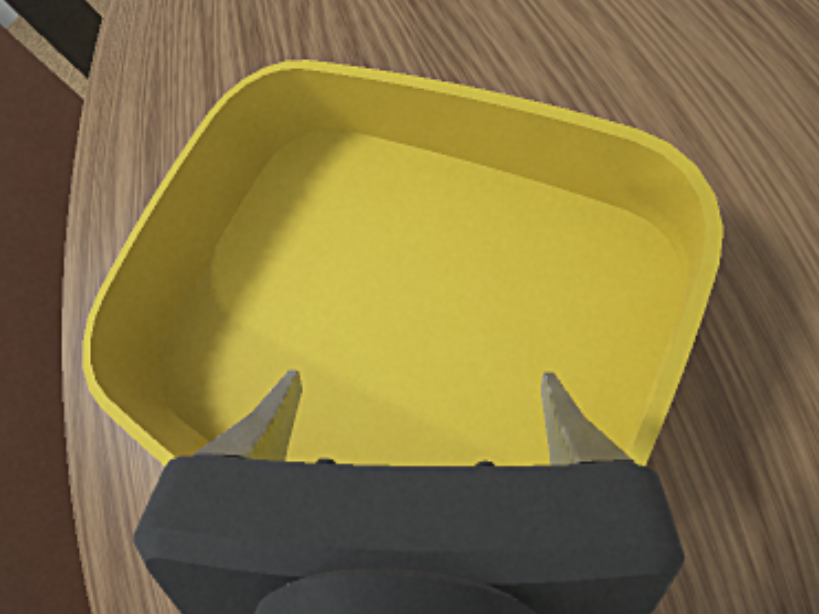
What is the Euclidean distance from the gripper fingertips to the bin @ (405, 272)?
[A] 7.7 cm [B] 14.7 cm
B
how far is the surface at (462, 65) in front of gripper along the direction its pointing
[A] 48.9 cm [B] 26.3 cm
B
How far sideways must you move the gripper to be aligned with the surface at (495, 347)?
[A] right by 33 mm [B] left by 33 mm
A
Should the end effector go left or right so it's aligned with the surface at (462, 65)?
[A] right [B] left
A
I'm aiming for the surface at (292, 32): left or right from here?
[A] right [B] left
B
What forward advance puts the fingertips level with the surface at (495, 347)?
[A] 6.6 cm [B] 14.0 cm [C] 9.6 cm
C
